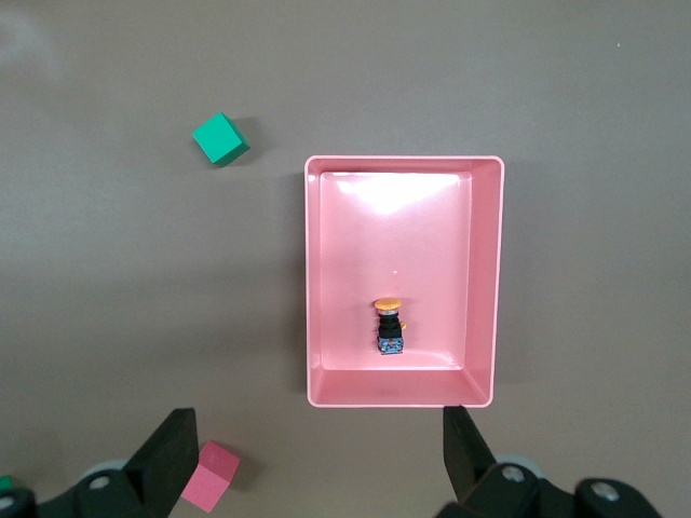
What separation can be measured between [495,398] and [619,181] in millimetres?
367

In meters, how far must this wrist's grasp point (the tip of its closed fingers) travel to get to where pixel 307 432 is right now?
0.535

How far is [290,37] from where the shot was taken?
57.2 cm

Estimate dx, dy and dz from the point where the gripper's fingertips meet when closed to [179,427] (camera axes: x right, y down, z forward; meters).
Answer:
(-0.044, -0.006, -0.029)

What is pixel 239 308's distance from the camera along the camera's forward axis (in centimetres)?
62.7

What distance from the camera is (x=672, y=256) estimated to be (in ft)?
1.990

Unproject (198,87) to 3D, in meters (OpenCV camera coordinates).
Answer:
(-0.210, -0.243, 0.583)

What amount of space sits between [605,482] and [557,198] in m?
0.574

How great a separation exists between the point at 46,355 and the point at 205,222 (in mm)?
330

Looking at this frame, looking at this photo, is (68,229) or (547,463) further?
(547,463)

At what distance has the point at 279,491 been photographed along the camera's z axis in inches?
26.31

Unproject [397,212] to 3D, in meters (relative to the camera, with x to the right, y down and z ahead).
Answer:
(0.072, -0.070, 0.601)

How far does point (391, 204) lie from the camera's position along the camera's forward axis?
60.0 centimetres

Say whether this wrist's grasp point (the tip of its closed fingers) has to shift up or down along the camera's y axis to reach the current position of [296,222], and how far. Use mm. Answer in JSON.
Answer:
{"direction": "up", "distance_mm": 115}

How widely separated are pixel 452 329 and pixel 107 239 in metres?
0.531

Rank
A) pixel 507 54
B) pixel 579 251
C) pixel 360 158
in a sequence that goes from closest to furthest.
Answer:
1. pixel 360 158
2. pixel 507 54
3. pixel 579 251

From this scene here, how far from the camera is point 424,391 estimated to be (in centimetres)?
57.1

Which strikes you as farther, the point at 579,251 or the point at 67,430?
the point at 67,430

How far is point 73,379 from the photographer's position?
2.120 ft

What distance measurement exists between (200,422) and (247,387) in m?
0.097

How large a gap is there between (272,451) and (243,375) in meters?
0.134

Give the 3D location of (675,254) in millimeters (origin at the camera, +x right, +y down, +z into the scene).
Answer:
(480, -10, 606)

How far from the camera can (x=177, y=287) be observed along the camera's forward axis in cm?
62.4

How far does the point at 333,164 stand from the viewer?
0.540 metres

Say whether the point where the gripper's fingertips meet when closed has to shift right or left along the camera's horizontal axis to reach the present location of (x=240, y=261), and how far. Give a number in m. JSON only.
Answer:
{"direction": "left", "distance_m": 0.148}

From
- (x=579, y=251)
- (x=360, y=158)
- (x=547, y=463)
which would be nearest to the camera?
(x=360, y=158)
